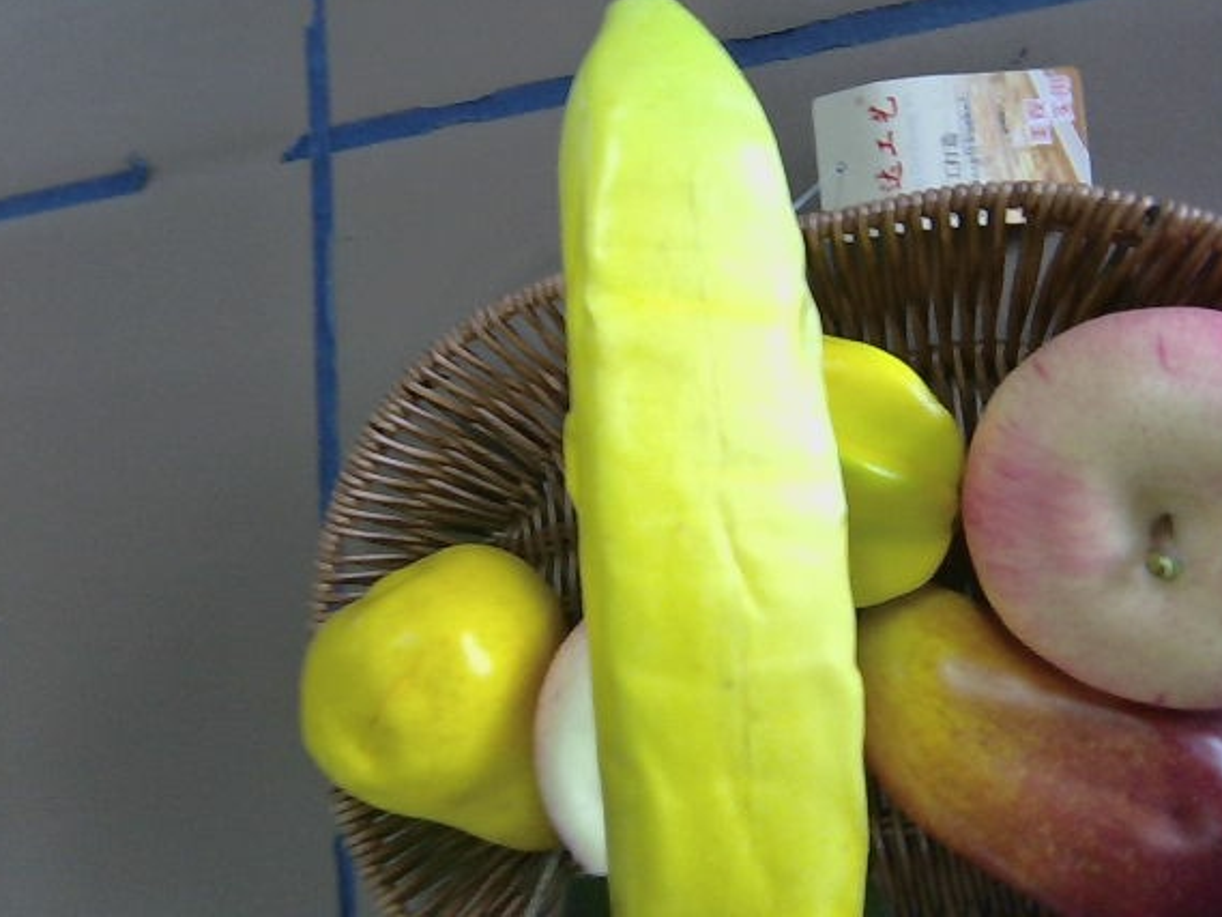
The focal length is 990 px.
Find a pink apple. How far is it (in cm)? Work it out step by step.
Location: (1139, 486)
Opposite edges: (1138, 310), (1138, 699)
Apparent size = 699 - 310 = 389 px
Real size ~ 7.9 cm
Depth = focal length * real size / apparent size = 990 * 7.9 / 389 = 20.1 cm
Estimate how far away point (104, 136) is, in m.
0.416
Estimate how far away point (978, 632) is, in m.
0.229
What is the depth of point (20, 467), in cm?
42.7
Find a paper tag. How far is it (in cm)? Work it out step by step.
Location: (967, 127)
Opposite edges: (816, 148), (1084, 121)
Apparent size = sqrt((1084 - 816)**2 + (148 - 121)**2) = 269 px
Real size ~ 7.3 cm
Depth = focal length * real size / apparent size = 990 * 7.3 / 269 = 26.9 cm
